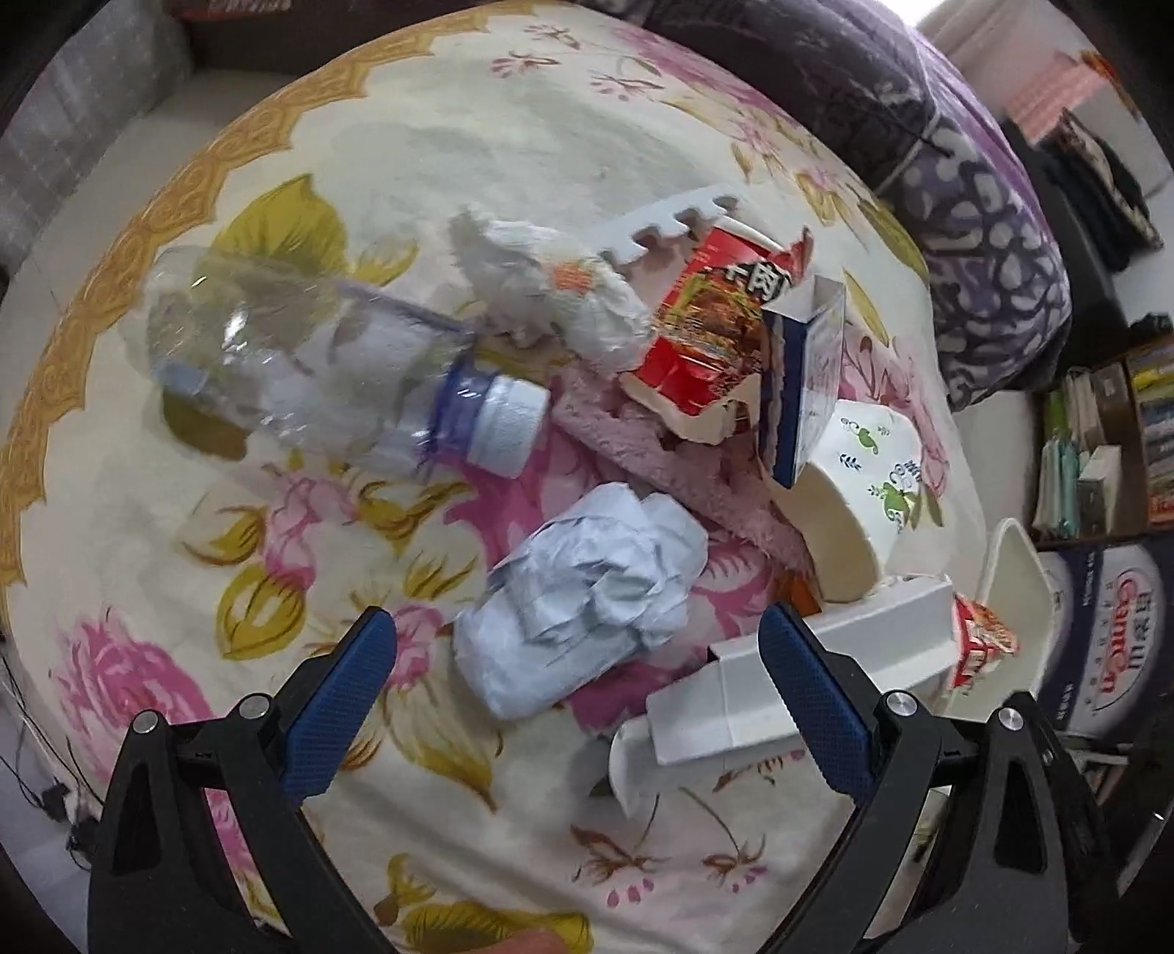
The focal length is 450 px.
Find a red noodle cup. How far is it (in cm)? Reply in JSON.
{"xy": [705, 338], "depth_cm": 14.7}
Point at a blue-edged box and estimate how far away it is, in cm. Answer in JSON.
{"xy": [808, 390], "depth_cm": 12.9}
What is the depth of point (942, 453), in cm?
22.8
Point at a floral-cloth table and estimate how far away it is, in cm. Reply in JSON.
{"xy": [514, 133], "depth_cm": 18.8}
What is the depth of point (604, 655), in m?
0.133
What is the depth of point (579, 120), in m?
0.193
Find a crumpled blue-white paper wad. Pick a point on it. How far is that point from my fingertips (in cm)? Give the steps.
Where the fingertips would meet: pixel (577, 604), depth ≈ 13.1 cm
Crumpled blue-white paper wad: pixel (588, 580), depth ≈ 13.0 cm
Ahead = object depth - fingertip depth = 13.0 - 13.1 = -0.1 cm
Right of the fingertips ≈ 0.3 cm
Down from the fingertips ≈ -0.7 cm
Distance = √(ahead² + right² + down²) = √((-0.1)² + 0.3² + (-0.7)²) = 0.8 cm
